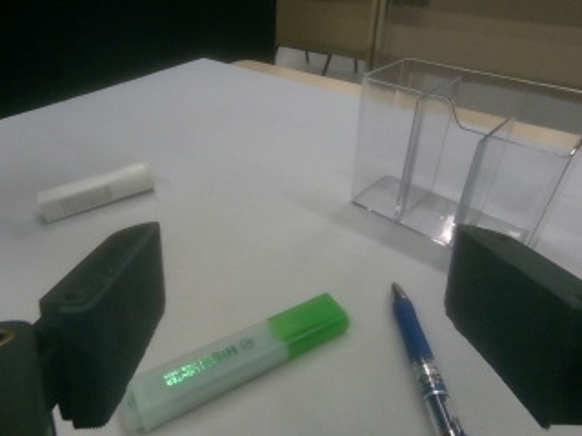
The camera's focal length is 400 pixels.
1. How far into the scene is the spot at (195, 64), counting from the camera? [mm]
From the lens, the spot at (195, 64) is about 636 mm away.
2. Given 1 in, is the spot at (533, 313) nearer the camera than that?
No
